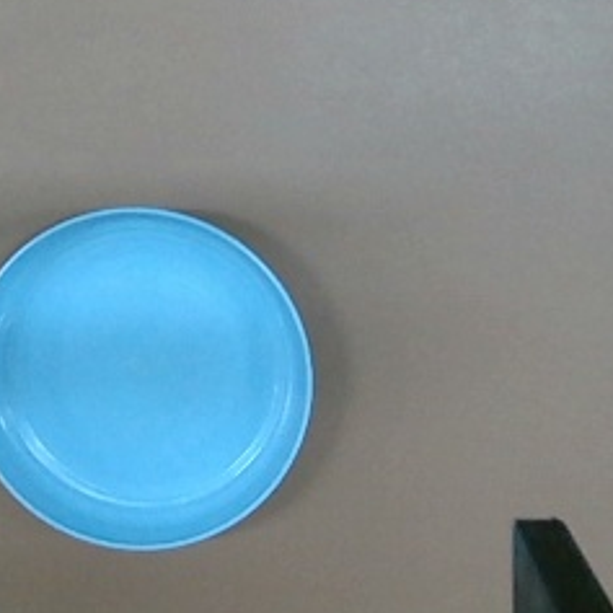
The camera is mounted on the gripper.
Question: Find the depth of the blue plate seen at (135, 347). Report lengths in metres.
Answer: 0.581 metres

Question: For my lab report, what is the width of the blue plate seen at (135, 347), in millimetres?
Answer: 197 millimetres

